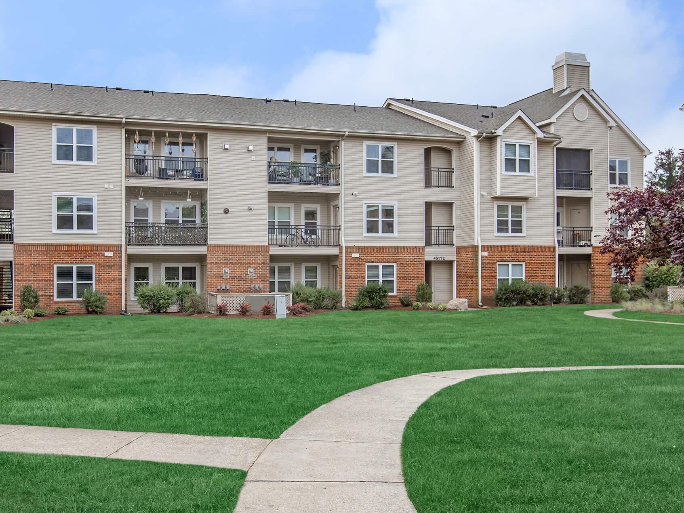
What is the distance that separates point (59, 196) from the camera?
1108 inches

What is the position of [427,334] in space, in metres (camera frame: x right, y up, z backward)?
(2.22, -2.03, -18.50)

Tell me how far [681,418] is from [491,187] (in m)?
26.0

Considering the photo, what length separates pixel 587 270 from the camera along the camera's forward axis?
37130 mm

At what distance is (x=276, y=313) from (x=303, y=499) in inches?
791

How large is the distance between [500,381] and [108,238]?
2172 cm

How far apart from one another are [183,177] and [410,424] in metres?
24.0

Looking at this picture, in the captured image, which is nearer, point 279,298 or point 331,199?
point 279,298

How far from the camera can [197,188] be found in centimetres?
3021

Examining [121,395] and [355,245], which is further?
[355,245]

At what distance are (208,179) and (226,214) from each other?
1.65 metres

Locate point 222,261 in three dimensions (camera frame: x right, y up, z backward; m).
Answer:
(-5.06, -0.20, -29.92)

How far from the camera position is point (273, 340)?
54.3 feet

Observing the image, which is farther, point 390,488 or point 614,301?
point 614,301

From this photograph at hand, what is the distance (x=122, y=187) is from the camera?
28.8 m

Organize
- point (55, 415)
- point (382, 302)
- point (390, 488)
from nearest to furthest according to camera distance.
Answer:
1. point (390, 488)
2. point (55, 415)
3. point (382, 302)

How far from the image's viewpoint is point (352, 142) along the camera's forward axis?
3220 centimetres

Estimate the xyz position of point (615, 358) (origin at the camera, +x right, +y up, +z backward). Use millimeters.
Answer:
(5029, -1888, -13211)

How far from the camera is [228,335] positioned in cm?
1805

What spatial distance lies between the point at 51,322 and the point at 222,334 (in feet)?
25.9

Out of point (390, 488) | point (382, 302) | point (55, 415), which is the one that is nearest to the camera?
point (390, 488)

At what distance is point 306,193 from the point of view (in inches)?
1281

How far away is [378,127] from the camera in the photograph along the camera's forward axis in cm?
3279
